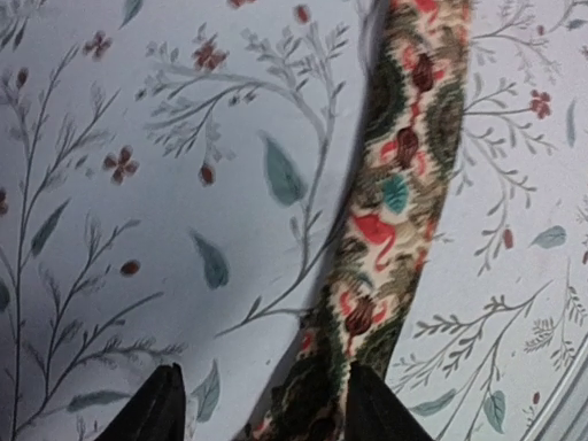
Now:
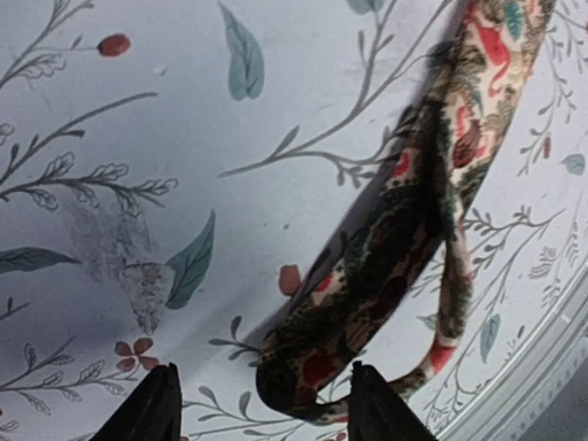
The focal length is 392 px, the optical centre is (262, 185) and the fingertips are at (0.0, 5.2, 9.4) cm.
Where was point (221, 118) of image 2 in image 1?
[206, 301]
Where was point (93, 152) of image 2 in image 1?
[132, 332]
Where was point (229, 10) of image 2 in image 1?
[194, 233]
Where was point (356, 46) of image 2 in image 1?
[291, 230]
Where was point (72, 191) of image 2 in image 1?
[124, 356]
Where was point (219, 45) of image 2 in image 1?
[195, 257]
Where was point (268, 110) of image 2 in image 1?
[236, 291]
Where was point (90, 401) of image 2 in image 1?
out of view
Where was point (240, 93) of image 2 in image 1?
[215, 283]
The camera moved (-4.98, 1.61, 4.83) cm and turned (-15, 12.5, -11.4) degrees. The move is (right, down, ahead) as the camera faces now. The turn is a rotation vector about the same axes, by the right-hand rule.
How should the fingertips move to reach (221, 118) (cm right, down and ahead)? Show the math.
In image 1: (206, 301)
Lens distortion: small
Without the rotation = (206, 301) rotated by (15, -12.5, 11.4) degrees = (106, 177)
Parallax in x = 106 - 221 = -115 px
Pixels from centre = 106 - 262 = -156 px
Depth = (focal length * move right - pixels from centre * move ahead) / parallax = (392 * (-4.98) - (-156) * 4.83) / (-115) = (-1952.16 - (-753.48)) / (-115) = -1198.68 / (-115) = 10.4 cm
Right of the camera = (x - centre x) * depth / focal length = (221 - 262) * 10.4 / 392 = -1.1 cm
Down from the camera = (y - centre y) * depth / focal length = (118 - 185) * 10.4 / 392 = -1.8 cm
From the fingertips = (right, down, depth) - fingertips = (-1.1, -1.8, 10.4) - (0.0, 5.2, 9.4) = (-1.1, -7.0, 1.0) cm
Would the fingertips close on that exact spot? no
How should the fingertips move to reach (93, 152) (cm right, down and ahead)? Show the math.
In image 1: (132, 332)
Lens distortion: too large to triangulate
Estimated depth: about 9.3 cm
Right of the camera: about -4.3 cm
Down from the camera: about -0.8 cm
From the fingertips = (right, down, depth) - fingertips = (-4.3, -0.8, 9.3) - (0.0, 5.2, 9.4) = (-4.3, -6.0, -0.1) cm
Would the fingertips close on that exact spot? no
